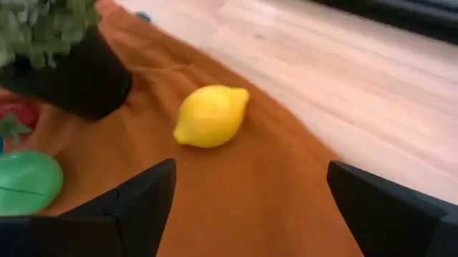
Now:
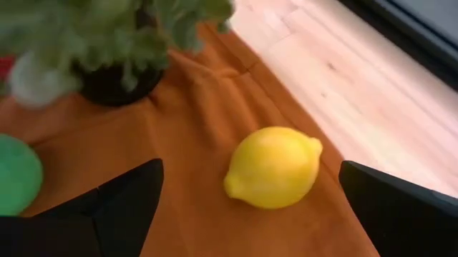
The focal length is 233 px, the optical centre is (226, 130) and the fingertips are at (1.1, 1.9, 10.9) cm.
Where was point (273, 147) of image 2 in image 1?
[203, 101]
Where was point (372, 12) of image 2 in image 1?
out of view
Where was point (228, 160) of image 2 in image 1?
[176, 121]
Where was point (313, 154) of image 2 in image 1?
[237, 98]
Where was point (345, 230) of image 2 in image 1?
[277, 146]
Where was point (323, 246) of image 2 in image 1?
[263, 161]
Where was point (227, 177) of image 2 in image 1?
[175, 131]
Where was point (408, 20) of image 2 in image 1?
out of view
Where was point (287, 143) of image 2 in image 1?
[214, 96]
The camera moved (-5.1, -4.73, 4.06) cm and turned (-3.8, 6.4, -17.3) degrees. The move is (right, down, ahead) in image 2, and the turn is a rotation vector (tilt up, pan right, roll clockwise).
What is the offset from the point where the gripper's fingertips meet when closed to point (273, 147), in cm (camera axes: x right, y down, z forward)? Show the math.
Match in image 1: (203, 101)
Lens distortion: small
Corrected for the turn = (203, 101) rotated by (3.8, -6.4, 17.3) degrees = (189, 75)
Disparity in x = 189 - 273 = -84 px
Pixels from centre = 189 - 226 = -37 px
Depth = (focal length × move right - pixels from centre × move ahead) / disparity = (233 × (-5.1) - (-37) × 4.06) / (-84) = (-1188.3 - (-150.22)) / (-84) = -1038.08 / (-84) = 12.4 cm
Right of the camera = (x - centre x) × depth / focal length = (273 - 226) × 12.4 / 233 = 2.5 cm
Down from the camera = (y - centre y) × depth / focal length = (147 - 130) × 12.4 / 233 = 0.9 cm
Offset = (right, down, depth) - fingertips = (2.5, 0.9, 12.4) - (1.1, 1.9, 10.9) = (1.4, -1.0, 1.5) cm
Is that point where the fingertips would close? no
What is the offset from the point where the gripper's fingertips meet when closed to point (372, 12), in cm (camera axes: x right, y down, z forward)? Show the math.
Match in image 1: out of view, so can't triangulate
Depth ≈ 20.4 cm
Right of the camera ≈ 13.0 cm
Down from the camera ≈ -10.6 cm
Offset = (right, down, depth) - fingertips = (13.0, -10.6, 20.4) - (1.1, 1.9, 10.9) = (11.9, -12.5, 9.5) cm
Is that point where the fingertips would close? no
